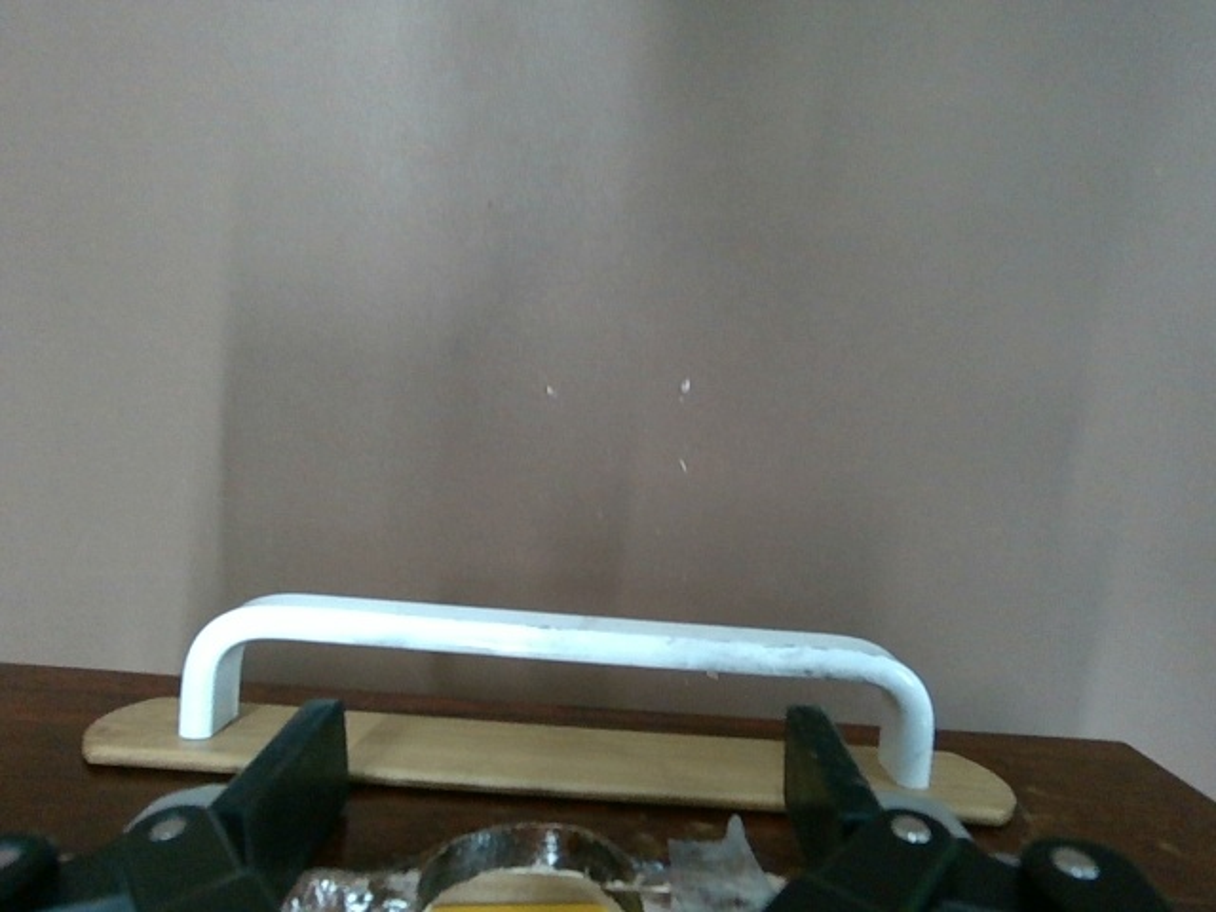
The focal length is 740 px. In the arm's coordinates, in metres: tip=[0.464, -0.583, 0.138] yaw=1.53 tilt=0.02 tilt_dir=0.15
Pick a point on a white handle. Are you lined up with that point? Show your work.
White handle: pixel (551, 641)
Spot straight below the gripper: (588, 571)
Gap right in the image ≈ -0.004 m
Gap up in the image ≈ 0.018 m, after correcting for the viewing angle (in raw pixels, the point is below the landing spot)
Image right, in the arm's axes = (cos(yaw), sin(yaw)) = (cos(1.53), sin(1.53)) = (0.041, 0.999)
Image up, in the arm's axes = (-sin(yaw), cos(yaw)) = (-0.999, 0.041)
Move = gap right × image right + gap up × image up = -0.004 × (0.041, 0.999) + 0.018 × (-0.999, 0.041) = (-0.018, -0.003) m
New position = tip + move = (0.464, -0.583) + (-0.018, -0.003) = (0.446, -0.586) m
Distance to move = √((-0.018)² + (-0.003)²) = 0.018 m
Lined up (within 0.02 m)? 0.018 < 0.02, so yes
